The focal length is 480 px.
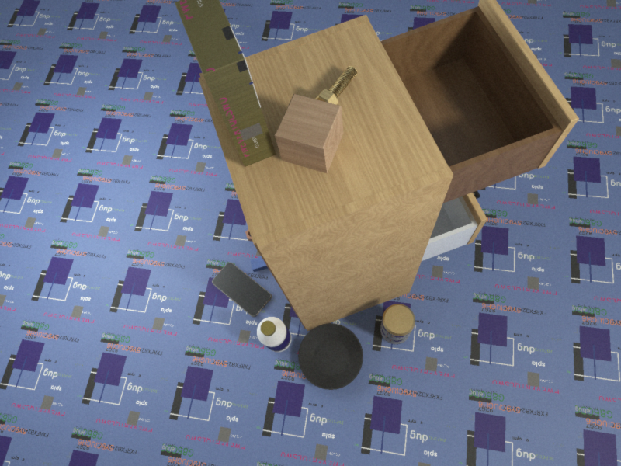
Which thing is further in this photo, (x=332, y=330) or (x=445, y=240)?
(x=332, y=330)

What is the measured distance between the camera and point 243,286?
1.158 m

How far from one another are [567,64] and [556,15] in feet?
0.556

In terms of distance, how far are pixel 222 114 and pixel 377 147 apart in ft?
0.672

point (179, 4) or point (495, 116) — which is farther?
point (495, 116)

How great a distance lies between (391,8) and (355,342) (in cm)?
98.9

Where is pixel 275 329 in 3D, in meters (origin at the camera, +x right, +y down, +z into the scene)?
(-0.072, 0.200, 0.999)

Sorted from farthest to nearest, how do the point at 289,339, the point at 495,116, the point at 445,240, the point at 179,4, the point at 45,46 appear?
1. the point at 45,46
2. the point at 289,339
3. the point at 445,240
4. the point at 495,116
5. the point at 179,4

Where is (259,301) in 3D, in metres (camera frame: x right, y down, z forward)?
(-0.120, 0.162, 1.140)

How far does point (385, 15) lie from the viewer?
143.0cm

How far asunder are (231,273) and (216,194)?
227 mm

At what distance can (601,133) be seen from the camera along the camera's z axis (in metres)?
1.221

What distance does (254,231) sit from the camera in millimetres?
587

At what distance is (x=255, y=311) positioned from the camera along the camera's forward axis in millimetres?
1133

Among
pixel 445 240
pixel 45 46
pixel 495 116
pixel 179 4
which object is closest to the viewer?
pixel 179 4

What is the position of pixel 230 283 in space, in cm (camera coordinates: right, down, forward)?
(-19.2, 12.1, 116.4)

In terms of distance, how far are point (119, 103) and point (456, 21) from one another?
1.032 m

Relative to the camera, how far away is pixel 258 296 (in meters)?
1.145

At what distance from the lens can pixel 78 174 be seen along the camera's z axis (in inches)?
52.41

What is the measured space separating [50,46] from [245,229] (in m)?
0.918

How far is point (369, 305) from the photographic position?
109.5cm

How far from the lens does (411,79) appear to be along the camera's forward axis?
810 mm

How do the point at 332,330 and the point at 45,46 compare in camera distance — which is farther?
the point at 45,46
